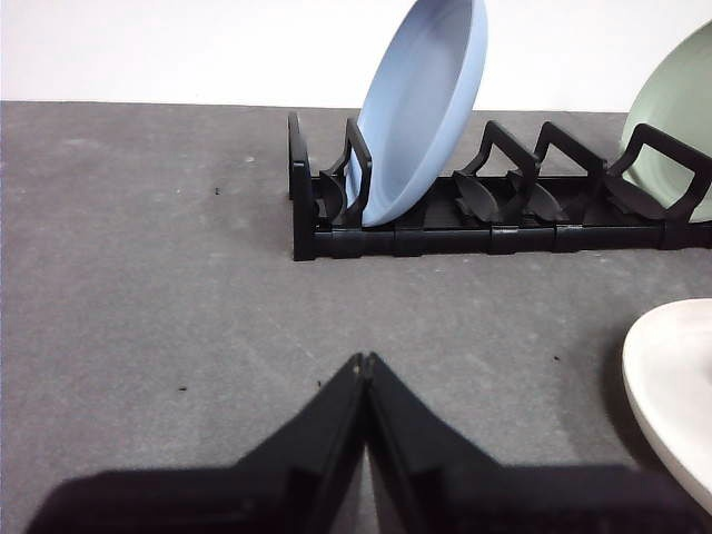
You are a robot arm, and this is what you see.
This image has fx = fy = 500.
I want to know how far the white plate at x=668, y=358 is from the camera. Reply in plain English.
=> The depth is 306 millimetres.
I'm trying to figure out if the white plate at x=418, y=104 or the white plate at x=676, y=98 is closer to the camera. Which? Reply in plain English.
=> Closer: the white plate at x=418, y=104
